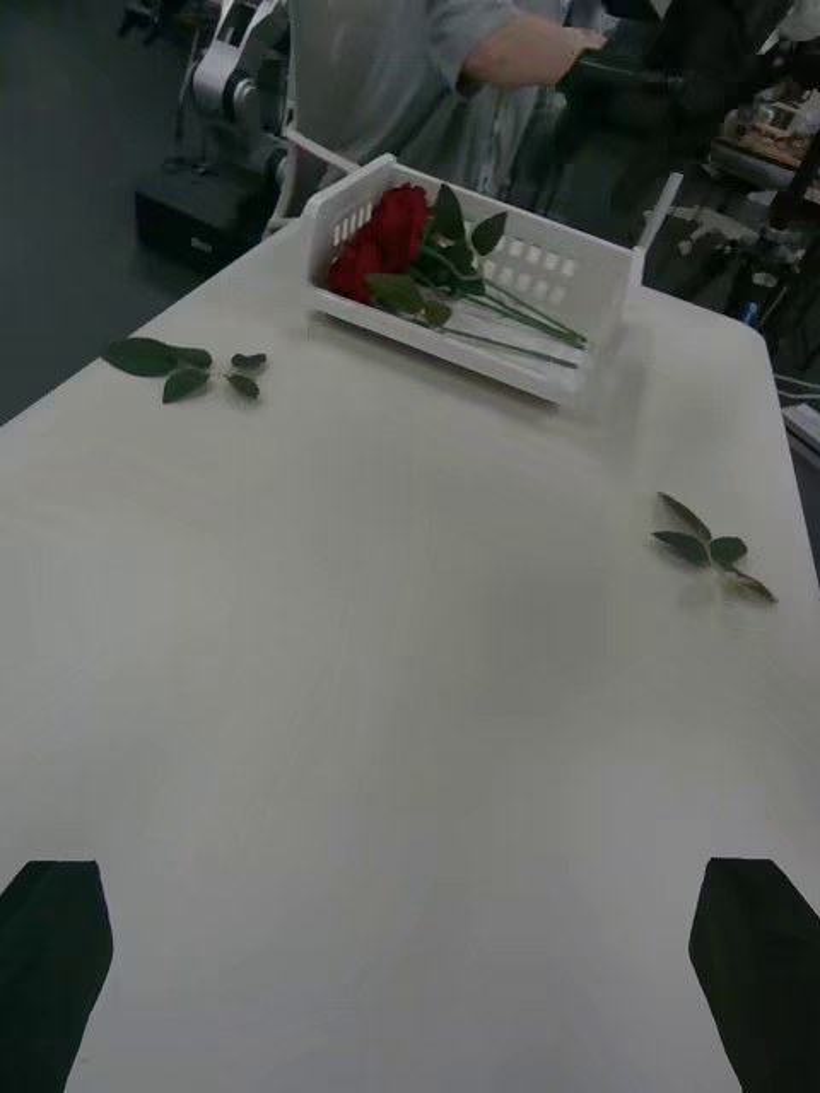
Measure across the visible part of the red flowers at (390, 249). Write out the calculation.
Physical span ≈ 7.2 cm
Endpoints: (361, 227), (411, 265)
Span in the image = √((411 - 361)² + (265 - 227)²) = 63 px
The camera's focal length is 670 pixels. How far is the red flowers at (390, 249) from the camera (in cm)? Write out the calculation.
Distance from the camera = focal length · physical span / span in the image = 670 · 7.2 / 63 = 76.6 cm
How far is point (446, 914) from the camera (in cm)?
36.7
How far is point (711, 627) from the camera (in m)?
0.57
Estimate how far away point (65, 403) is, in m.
0.58
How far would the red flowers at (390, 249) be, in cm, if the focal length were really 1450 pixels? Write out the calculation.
Distance from the camera = focal length · physical span / span in the image = 1450 · 7.2 / 63 = 165.7 cm
